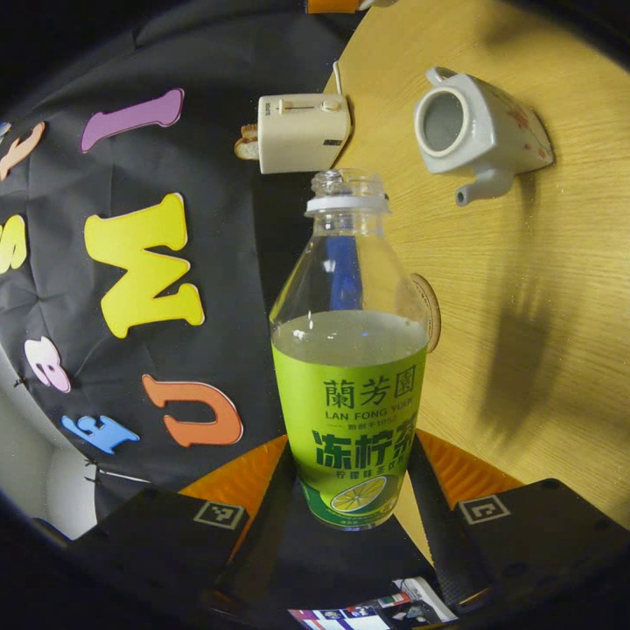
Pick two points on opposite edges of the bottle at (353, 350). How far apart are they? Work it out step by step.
Real size ≈ 5.0 cm
Edges: (273, 350), (424, 350)
Apparent size = 424 - 273 = 151 px
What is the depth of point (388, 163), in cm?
32.3
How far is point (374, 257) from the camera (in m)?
0.088
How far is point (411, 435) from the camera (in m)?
0.103
